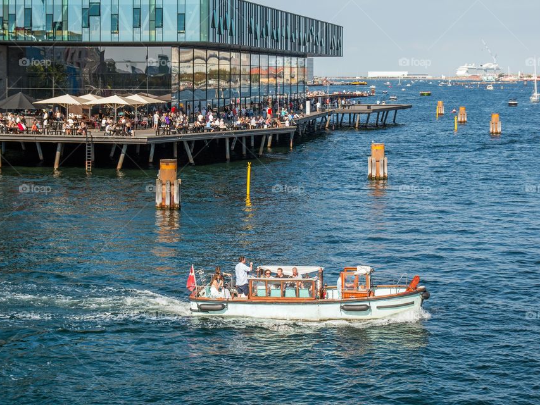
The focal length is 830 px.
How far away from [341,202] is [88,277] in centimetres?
2484

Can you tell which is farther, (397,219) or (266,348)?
(397,219)

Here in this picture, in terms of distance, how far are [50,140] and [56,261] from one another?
27728 mm

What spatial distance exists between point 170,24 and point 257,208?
27506mm

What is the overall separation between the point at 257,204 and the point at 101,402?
31.5 m

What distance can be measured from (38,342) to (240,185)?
34.6 m

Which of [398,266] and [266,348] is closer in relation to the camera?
[266,348]

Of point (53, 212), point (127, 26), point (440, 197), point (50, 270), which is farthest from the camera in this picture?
point (127, 26)

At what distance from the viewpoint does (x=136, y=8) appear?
248 ft

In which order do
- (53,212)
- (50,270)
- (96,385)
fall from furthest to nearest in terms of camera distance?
1. (53,212)
2. (50,270)
3. (96,385)

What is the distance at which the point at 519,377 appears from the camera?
27.8 metres

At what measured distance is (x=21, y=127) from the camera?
68.6 meters

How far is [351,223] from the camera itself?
5121cm

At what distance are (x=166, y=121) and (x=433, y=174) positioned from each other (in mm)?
24656

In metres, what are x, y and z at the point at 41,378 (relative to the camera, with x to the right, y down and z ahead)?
(-7.53, 5.81, 27.43)

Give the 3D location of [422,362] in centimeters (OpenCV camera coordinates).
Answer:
(534, 559, 2902)

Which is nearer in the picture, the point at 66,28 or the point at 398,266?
the point at 398,266

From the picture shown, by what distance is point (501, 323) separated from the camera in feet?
108

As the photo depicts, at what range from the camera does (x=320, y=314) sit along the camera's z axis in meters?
32.3

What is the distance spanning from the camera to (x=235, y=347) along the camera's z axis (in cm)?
3010

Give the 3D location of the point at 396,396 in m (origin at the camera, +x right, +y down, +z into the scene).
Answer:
(4.04, 6.19, 26.49)

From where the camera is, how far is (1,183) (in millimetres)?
61677

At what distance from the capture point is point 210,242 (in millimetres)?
44899
